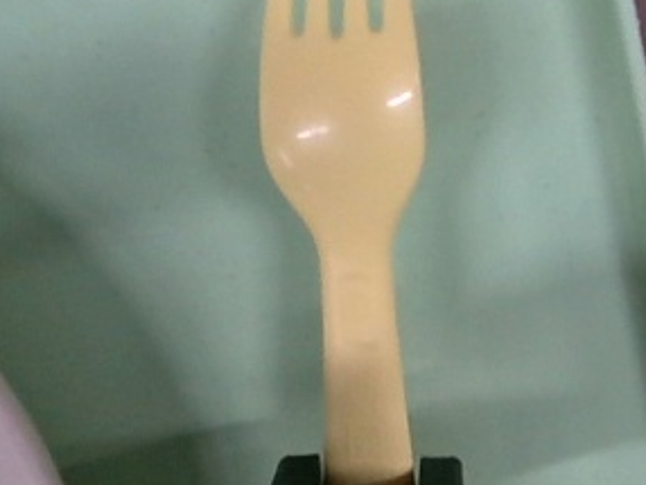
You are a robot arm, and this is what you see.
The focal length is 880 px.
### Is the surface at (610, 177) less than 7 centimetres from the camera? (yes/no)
no

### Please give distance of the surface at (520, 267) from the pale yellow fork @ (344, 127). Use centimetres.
4.7 centimetres

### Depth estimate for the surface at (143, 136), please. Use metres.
0.164 metres

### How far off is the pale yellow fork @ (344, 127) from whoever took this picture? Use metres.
0.149 metres

